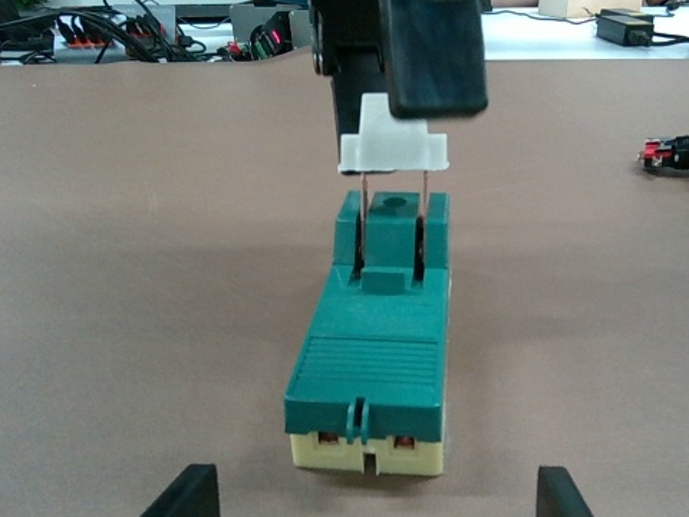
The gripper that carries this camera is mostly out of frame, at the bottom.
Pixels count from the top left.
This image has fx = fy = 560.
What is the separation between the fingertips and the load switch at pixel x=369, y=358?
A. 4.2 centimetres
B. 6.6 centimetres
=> A
